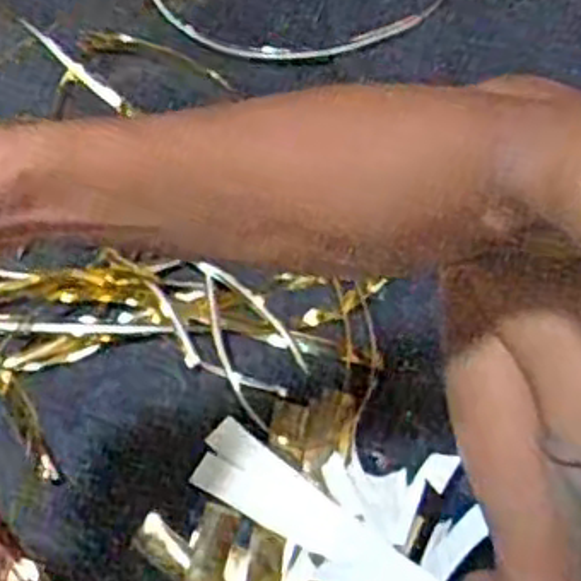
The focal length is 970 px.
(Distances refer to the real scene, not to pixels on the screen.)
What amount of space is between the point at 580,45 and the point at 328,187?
0.725 metres

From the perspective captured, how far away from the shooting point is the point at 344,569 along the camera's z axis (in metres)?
0.687

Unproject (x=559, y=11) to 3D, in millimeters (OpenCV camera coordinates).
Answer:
(276, -288, 995)

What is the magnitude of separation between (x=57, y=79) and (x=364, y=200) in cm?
65.8

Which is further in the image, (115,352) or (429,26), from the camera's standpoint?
(429,26)

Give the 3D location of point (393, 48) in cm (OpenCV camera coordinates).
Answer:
(10.6, -24.8, 98.3)

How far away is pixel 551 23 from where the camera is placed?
0.995 meters

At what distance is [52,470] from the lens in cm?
78.5

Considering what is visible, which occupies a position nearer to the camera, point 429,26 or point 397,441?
point 397,441

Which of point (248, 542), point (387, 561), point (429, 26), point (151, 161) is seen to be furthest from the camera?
point (429, 26)

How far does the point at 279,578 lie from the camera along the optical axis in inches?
30.03

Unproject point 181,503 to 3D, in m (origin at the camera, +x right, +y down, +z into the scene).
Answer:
(-0.088, 0.169, 0.794)

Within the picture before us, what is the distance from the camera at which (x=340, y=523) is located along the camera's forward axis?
0.759 metres

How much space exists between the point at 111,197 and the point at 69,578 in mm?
485

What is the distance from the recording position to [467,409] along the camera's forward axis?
1.994 ft

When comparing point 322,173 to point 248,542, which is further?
point 248,542

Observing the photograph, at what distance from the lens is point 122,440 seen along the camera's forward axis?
805 millimetres

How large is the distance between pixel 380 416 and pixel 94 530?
246 millimetres

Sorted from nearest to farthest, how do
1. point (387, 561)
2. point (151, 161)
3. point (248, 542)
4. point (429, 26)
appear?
1. point (151, 161)
2. point (387, 561)
3. point (248, 542)
4. point (429, 26)

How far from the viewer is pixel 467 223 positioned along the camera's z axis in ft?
1.313

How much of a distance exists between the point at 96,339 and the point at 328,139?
1.609 feet

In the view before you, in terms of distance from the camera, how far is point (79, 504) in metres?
0.778
